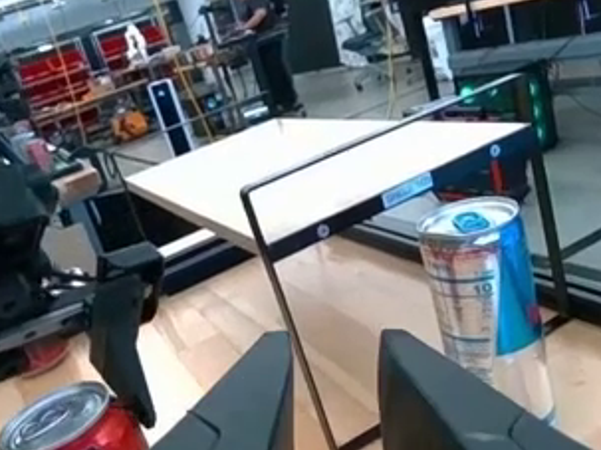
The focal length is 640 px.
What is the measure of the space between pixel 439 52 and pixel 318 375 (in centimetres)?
387.4

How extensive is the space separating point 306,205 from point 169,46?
4545 millimetres

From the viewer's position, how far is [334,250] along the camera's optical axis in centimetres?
73.3

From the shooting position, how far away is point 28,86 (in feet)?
13.884

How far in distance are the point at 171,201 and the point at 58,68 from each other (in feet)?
13.742

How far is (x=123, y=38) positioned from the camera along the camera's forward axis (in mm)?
4533

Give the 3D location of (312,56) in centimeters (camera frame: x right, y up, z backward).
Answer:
(8.4, 124.8, -487.7)

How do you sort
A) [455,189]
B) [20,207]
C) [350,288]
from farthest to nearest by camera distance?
[350,288] > [455,189] > [20,207]

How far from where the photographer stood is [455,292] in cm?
33.7

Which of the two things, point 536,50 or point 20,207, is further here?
point 536,50

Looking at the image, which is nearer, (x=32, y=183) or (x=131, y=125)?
(x=32, y=183)

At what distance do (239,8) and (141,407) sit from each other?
4.690 metres

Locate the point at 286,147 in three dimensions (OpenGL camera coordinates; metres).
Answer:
(-0.013, 0.071, -0.604)

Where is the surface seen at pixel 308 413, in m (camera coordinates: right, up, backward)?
(0.005, -0.132, -0.447)

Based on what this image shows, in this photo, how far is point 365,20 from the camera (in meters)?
4.805

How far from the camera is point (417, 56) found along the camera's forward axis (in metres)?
4.444

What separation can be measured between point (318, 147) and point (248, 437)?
1.644ft

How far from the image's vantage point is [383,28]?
15.414 ft

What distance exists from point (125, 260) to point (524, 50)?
3.826 m

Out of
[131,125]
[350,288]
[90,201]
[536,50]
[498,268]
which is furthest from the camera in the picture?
[131,125]

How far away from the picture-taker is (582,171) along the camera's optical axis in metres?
3.483

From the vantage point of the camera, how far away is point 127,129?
175.22 inches

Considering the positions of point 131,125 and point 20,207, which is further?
point 131,125
